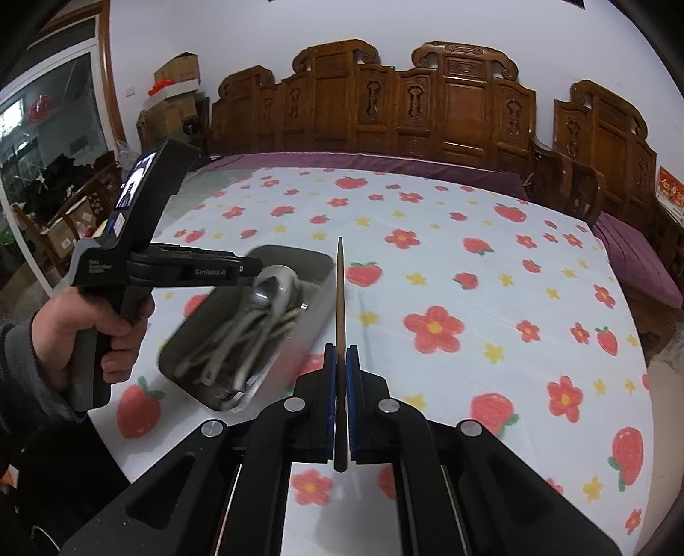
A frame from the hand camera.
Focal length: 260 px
What distance separates the spot at pixel (516, 181) from the camera? Reply in plain English. -> 879 millimetres, roughly.
Please determine whether the spot at pixel (514, 368) is closer to the camera than the spot at pixel (269, 441). (yes/no) -> no
Say how far the spot at pixel (387, 280) is from the spot at pixel (529, 216). Reply in plain English. -> ~409 millimetres
Report the depth value at the spot at pixel (191, 98). Reply in plain English. -> That's 1408 millimetres.
Which is the more faraway one, the spot at pixel (387, 280) or the spot at pixel (529, 216)? Reply in plain English. -> That's the spot at pixel (529, 216).
Report the depth value at the spot at pixel (531, 234). Reply in plain English. -> The spot at pixel (531, 234) sits about 409 millimetres away.
